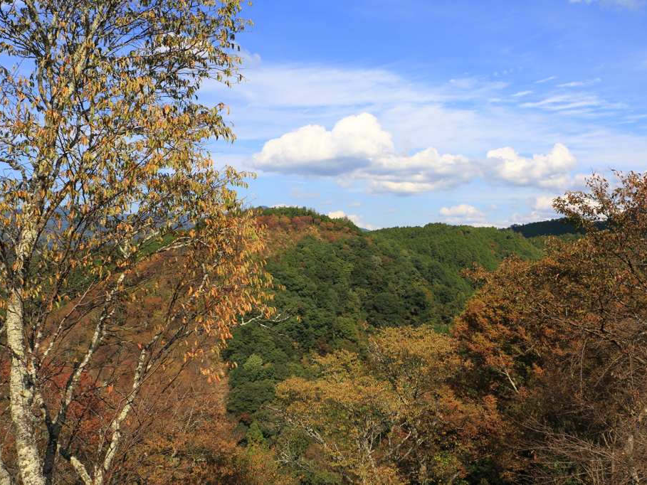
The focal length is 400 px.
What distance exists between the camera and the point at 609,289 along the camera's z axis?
10949 mm

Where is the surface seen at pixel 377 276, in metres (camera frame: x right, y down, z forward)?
(8.74, 5.64, 66.05)

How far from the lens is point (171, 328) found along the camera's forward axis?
745 centimetres

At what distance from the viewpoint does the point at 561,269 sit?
1606 centimetres

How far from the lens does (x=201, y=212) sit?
6122 millimetres

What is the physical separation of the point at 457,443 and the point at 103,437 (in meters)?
17.0

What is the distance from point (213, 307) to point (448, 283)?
71286mm

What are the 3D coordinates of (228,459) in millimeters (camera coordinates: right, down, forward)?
(-3969, 9001, 16628)

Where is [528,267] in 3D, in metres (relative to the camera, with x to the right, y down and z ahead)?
(9.72, 1.17, 19.57)

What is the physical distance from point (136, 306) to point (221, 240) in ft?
8.72

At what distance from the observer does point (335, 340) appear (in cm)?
4724

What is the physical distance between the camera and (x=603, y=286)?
435 inches

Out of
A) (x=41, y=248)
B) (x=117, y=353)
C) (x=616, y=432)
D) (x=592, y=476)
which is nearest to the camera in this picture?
(x=41, y=248)

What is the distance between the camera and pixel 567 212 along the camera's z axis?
36.5ft

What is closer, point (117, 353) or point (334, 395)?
point (117, 353)

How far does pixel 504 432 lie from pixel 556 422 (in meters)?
2.28

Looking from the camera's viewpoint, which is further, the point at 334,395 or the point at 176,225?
the point at 334,395

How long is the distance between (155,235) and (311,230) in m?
70.3

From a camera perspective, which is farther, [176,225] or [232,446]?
[232,446]

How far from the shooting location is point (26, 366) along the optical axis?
4727 millimetres

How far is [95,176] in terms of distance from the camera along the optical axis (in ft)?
16.1

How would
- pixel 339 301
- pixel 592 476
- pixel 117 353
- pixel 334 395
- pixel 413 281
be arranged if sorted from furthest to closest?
pixel 413 281 → pixel 339 301 → pixel 334 395 → pixel 592 476 → pixel 117 353

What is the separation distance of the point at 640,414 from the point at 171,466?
12.9 m
